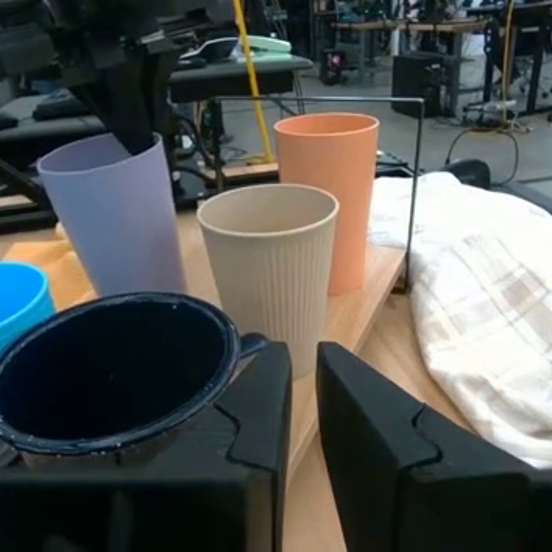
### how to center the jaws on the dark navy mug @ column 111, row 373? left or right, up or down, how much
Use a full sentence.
Getting the TCP in line with the dark navy mug @ column 111, row 373 takes 3.5 in left and 3.3 in down.

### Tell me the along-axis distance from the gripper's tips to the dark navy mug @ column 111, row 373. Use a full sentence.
In the pointing direction, the distance still to close between the jaws and the dark navy mug @ column 111, row 373 is 5.0 in.

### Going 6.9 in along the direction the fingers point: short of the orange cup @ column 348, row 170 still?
Yes

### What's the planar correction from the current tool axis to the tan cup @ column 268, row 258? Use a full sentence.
To center the tan cup @ column 268, row 258 on the tool axis, the gripper moves 0.3 in left and 1.2 in down.

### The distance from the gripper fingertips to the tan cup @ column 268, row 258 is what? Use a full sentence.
The tan cup @ column 268, row 258 lies roughly 6.3 in from the fingertips.

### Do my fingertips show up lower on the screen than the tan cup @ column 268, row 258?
Yes.

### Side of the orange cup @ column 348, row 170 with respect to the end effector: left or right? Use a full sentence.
To grasp the orange cup @ column 348, row 170, the jaws have to slide right.

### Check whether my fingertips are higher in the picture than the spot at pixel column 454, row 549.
Yes.

